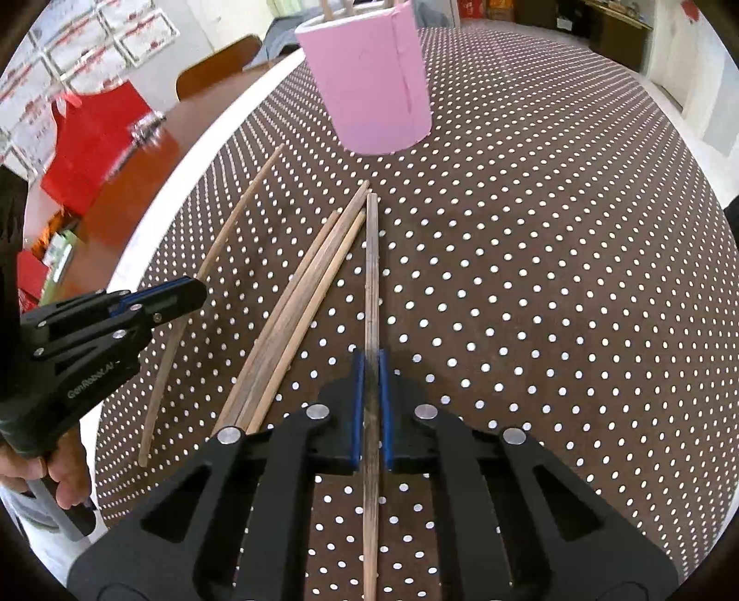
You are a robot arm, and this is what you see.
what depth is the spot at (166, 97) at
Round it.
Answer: 79 centimeters
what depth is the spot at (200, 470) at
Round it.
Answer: 6 centimeters
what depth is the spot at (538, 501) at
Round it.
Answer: 4 centimeters
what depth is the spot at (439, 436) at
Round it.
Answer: 7 centimeters
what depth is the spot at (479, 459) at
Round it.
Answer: 7 centimeters
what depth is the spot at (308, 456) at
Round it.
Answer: 7 centimeters
